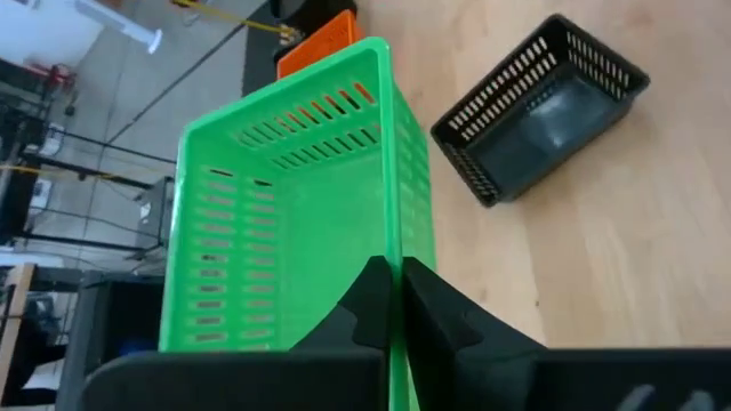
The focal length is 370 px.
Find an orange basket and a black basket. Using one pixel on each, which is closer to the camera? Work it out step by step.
Orange basket: at (338, 33), depth: about 52.6 cm
Black basket: at (562, 89), depth: about 36.6 cm
Compare the depths: 36.6 < 52.6
Answer: black basket
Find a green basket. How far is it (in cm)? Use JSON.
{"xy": [303, 198], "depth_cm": 20.0}
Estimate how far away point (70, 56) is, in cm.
441.1
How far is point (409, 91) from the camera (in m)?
0.49
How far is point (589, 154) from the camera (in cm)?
33.8
